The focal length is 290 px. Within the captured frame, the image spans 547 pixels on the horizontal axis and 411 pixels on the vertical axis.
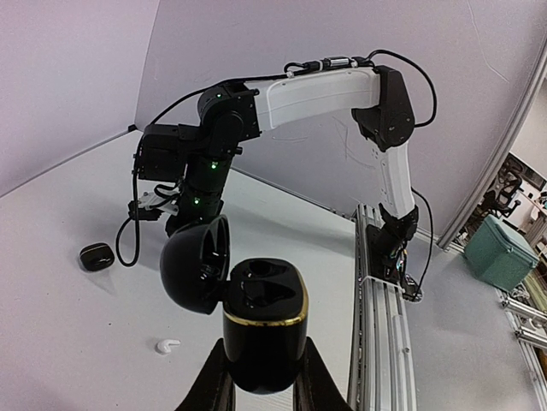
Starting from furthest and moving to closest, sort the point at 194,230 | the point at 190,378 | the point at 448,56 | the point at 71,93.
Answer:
the point at 448,56
the point at 71,93
the point at 190,378
the point at 194,230

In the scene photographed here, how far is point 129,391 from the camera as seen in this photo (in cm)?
26.4

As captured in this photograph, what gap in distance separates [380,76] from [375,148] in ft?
0.43

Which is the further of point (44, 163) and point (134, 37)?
point (134, 37)

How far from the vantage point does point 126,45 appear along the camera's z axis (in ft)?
2.08

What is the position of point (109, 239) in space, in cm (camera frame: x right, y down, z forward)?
(-26.8, 6.6, 44.9)

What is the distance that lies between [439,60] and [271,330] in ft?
2.56

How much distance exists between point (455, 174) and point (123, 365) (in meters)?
0.88

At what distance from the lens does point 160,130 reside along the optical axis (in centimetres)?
32.8

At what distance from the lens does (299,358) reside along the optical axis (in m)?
0.07

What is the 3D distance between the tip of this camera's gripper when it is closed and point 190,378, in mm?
288

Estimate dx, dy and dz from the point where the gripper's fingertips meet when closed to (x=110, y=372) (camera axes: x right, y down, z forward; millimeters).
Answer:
(-186, 154, 180)

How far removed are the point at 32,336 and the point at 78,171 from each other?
0.41 meters

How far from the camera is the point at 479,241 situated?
745mm

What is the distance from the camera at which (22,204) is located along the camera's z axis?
1.391 feet

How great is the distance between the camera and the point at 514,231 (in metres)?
0.73

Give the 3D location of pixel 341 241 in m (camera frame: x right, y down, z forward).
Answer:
(0.181, 0.096, 0.676)

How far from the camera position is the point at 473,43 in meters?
0.54

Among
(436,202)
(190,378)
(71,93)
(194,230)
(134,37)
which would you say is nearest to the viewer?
(194,230)

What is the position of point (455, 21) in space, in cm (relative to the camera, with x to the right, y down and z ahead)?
(47.5, -44.6, 52.3)

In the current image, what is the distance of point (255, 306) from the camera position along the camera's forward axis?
6.7 cm

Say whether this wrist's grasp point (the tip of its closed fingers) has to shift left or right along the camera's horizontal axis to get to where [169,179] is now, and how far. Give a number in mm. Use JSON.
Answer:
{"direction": "left", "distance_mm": 117}

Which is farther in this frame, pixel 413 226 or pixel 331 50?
pixel 331 50

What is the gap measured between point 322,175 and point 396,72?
469 mm

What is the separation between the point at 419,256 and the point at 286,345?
778mm

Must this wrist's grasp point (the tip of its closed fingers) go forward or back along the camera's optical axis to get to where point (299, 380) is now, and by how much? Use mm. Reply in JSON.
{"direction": "back", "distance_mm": 25}

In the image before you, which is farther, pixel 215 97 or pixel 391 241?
pixel 391 241
